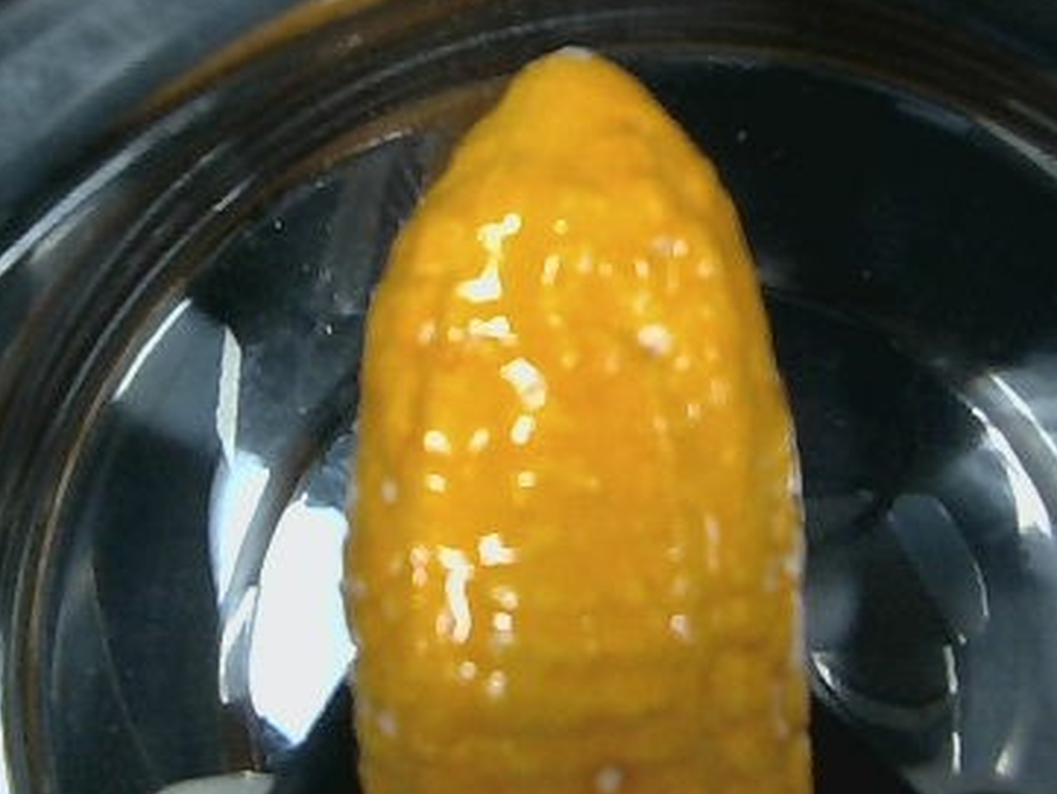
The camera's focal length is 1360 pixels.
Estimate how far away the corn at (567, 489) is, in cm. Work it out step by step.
True size: about 4.0 cm
Endpoints: (354, 498), (793, 480)
Size in pixels = sqrt((793 - 354)^2 + (498 - 480)^2) = 439 px
Distance from the camera = focal length * true size / size in pixels = 1360 * 4.0 / 439 = 12.4 cm
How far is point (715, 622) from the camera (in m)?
0.117
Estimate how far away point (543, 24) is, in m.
0.168
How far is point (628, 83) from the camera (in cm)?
13.7
